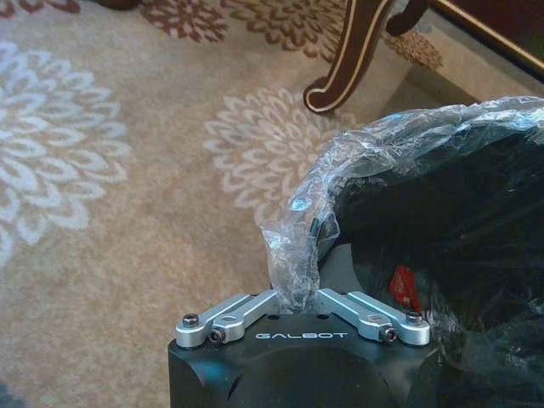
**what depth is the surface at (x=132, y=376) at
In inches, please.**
15.4 in

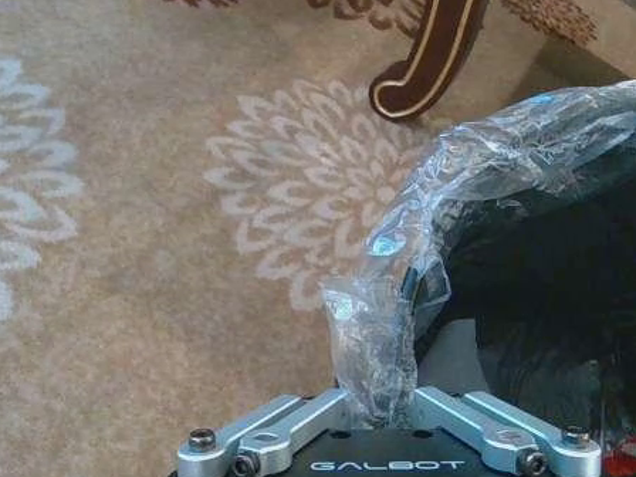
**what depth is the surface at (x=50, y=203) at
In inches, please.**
22.1 in

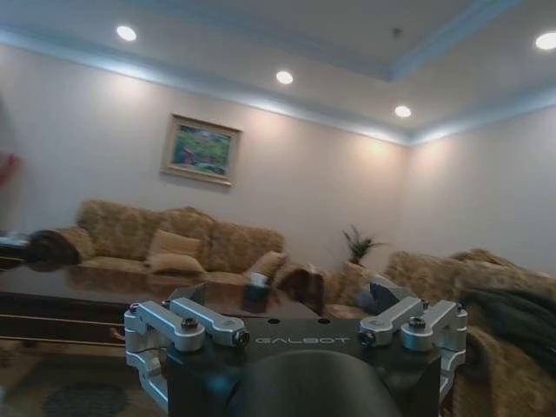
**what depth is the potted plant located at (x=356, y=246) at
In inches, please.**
156.8 in

